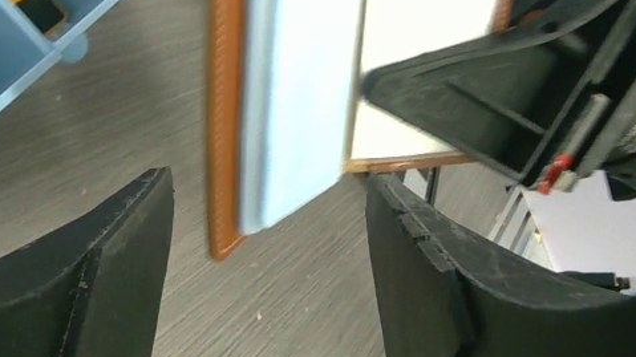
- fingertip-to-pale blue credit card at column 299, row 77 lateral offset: 1.1 centimetres to the right.
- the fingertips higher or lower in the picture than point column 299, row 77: Lower.
